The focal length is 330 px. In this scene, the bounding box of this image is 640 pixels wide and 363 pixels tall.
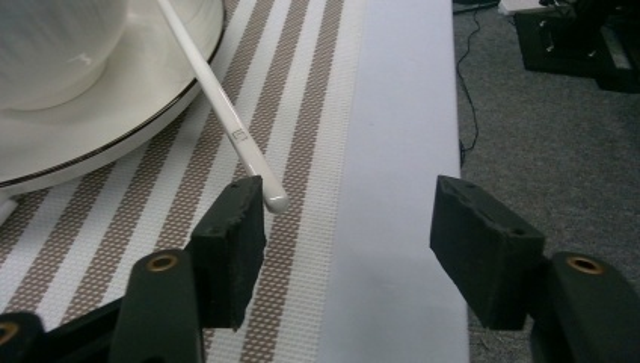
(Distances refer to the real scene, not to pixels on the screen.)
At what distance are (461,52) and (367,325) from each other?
123.2cm

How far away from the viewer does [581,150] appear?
94.6 cm

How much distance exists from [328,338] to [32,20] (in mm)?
146

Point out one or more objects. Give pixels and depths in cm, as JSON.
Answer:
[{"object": "brown-and-white striped placemat", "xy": [302, 91], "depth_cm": 17.6}, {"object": "long white chopstick", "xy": [219, 106], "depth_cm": 11.1}, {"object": "white bowl", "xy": [52, 46], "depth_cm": 11.6}]

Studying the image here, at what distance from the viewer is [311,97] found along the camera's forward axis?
0.175 metres

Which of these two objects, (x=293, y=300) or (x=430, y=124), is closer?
(x=293, y=300)

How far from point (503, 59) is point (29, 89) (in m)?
1.306

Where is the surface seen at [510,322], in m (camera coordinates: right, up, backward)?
(0.042, -0.031, -0.071)

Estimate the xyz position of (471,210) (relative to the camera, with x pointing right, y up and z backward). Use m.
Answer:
(0.036, -0.007, -0.078)

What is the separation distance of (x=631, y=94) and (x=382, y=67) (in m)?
1.323

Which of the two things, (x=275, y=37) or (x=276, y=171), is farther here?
(x=275, y=37)

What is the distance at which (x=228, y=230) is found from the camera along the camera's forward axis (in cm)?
6.7

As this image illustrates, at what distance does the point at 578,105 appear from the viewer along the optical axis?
103.0cm

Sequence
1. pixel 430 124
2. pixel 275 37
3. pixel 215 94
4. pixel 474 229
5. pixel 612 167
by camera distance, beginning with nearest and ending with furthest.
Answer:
pixel 474 229, pixel 215 94, pixel 430 124, pixel 275 37, pixel 612 167

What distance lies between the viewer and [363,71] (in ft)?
0.607

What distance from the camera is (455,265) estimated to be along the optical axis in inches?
3.37

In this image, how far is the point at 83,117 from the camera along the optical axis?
6.12 inches

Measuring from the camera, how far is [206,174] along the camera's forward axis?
0.493 feet
